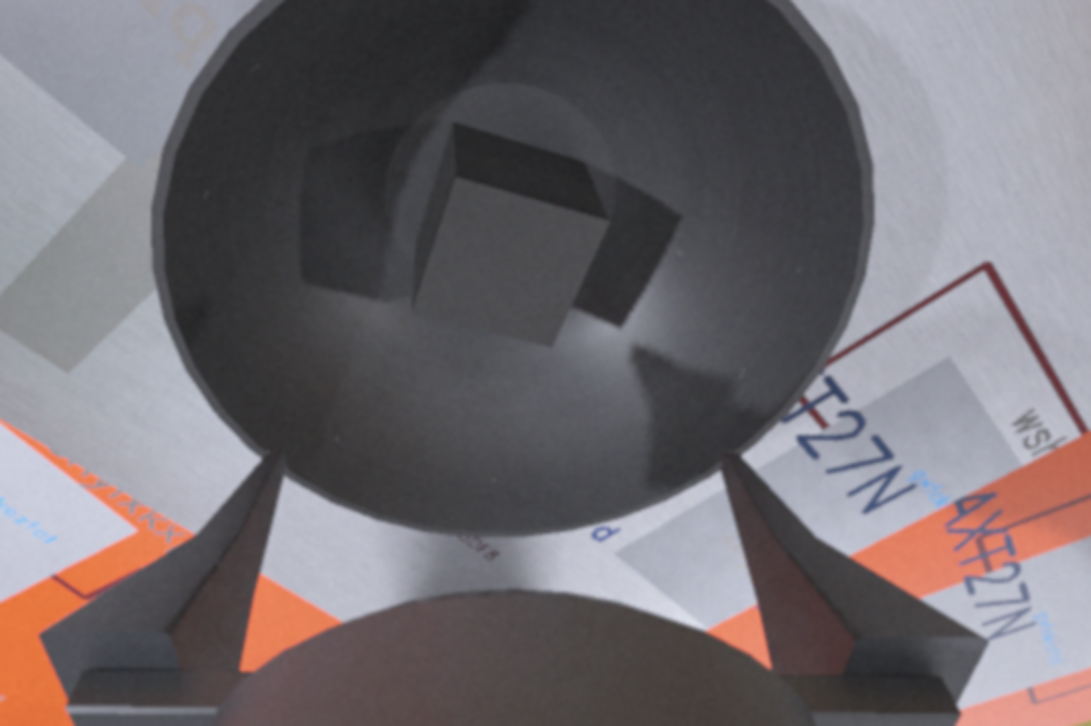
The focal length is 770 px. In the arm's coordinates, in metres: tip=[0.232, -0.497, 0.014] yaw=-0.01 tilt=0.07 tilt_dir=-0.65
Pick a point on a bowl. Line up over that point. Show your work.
Bowl: at (553, 66)
Spot straight below the gripper: (482, 255)
Gap right in the image ≈ 0.024 m
Gap up in the image ≈ 0.042 m
Image right, in the arm's axes = (cos(yaw), sin(yaw)) = (cos(-0.01), sin(-0.01)) = (1.000, -0.010)
Image up, in the arm's axes = (-sin(yaw), cos(yaw)) = (0.010, 1.000)
Move = gap right × image right + gap up × image up = 0.024 × (1.000, -0.010) + 0.042 × (0.010, 1.000) = (0.024, 0.042) m
New position = tip + move = (0.232, -0.497) + (0.024, 0.042) = (0.256, -0.455) m
Length of the move = √(0.024² + 0.042²) = 0.048 m
Lined up to begin with (within 0.02 m)? 0.048 ≥ 0.02, so no
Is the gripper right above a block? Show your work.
Block: at (506, 237)
Spot straight below the gripper: (482, 255)
Gap right in the image ≈ 0.007 m
Gap up in the image ≈ 0.006 m
Image right, in the arm's axes = (cos(yaw), sin(yaw)) = (cos(-0.01), sin(-0.01)) = (1.000, -0.010)
Image up, in the arm's axes = (-sin(yaw), cos(yaw)) = (0.010, 1.000)
Move = gap right × image right + gap up × image up = 0.007 × (1.000, -0.010) + 0.006 × (0.010, 1.000) = (0.007, 0.006) m
New position = tip + move = (0.232, -0.497) + (0.007, 0.006) = (0.239, -0.491) m
Length of the move = √(0.007² + 0.006²) = 0.009 m
Lined up (within 0.02 m)? 0.009 < 0.02, so yes
